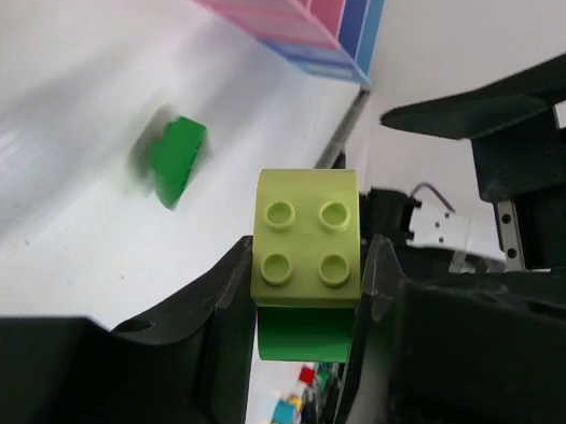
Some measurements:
1. depth of the spot at pixel (176,241)
(Unit: cm) Round it.
32
2. Which is closer: the spot at pixel (209,181), the spot at pixel (102,292)?
spot at pixel (102,292)
3. Check whether the distance from the camera to the spot at pixel (401,173) is below 200 centimeters. (Y/N)
Y
4. Now find how far the spot at pixel (102,292) is from the spot at pixel (327,243). (Unit: cm) Round it.
19
5. Judging by depth only, is the spot at pixel (160,403) nearer to the viewer than the spot at pixel (30,419)? (Y/N)
N
6. What's the z-distance of the spot at pixel (327,243) from the camera? (Unit: cm) Round it.
13
